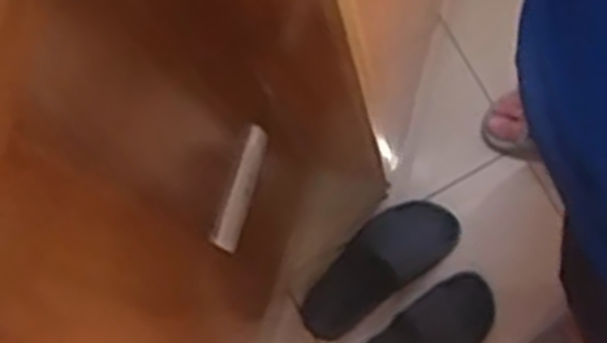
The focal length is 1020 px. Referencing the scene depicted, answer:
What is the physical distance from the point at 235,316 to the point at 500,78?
1.722 ft

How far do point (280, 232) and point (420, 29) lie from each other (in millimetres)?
389

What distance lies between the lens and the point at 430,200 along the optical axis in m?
1.469

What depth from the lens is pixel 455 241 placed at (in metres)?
1.428

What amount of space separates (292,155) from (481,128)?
0.998ft

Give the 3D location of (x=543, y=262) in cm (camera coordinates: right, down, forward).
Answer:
(33.9, 13.0, 142.0)

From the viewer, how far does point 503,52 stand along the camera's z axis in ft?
4.944

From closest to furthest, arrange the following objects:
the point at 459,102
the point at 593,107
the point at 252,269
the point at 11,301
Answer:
the point at 593,107
the point at 11,301
the point at 252,269
the point at 459,102

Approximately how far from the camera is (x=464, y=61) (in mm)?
1514

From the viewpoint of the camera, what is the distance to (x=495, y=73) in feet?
4.915

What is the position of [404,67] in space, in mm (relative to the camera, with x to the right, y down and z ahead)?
(151, -156, 1527)

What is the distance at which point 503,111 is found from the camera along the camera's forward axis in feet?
4.829

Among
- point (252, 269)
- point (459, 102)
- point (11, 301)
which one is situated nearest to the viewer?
point (11, 301)

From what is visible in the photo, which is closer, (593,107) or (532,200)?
(593,107)

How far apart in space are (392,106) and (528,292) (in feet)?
1.112

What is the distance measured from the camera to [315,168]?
53.53 inches

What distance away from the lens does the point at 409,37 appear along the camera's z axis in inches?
60.19

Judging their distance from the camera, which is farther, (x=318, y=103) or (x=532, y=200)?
(x=532, y=200)

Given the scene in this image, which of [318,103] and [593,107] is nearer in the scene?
[593,107]

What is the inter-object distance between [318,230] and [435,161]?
196 millimetres

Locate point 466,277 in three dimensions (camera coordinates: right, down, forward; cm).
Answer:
(23.1, 15.0, 143.2)

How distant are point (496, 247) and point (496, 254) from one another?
1.2 cm

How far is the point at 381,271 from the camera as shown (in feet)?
4.632
